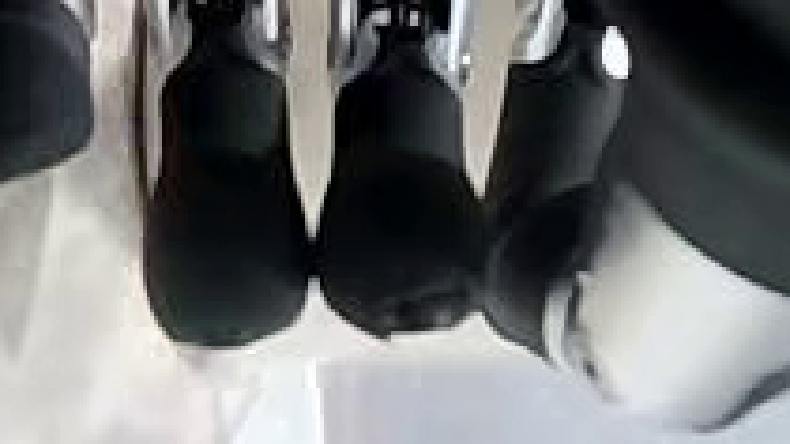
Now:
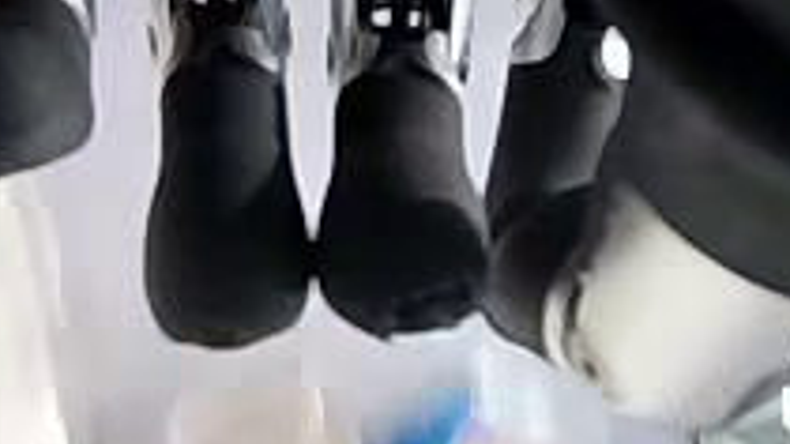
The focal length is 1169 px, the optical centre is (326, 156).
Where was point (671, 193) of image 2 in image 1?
on the gripper
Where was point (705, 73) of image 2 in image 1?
on the gripper
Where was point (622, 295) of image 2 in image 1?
on the gripper
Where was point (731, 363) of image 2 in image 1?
on the gripper
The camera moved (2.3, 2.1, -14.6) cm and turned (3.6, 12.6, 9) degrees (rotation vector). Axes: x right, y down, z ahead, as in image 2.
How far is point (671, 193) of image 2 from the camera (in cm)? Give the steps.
In image 1: it moves with the camera, so can't triangulate
Depth ~ 8.3 cm
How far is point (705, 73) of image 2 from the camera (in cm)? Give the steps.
In image 1: it moves with the camera, so can't triangulate
Depth ~ 7.0 cm
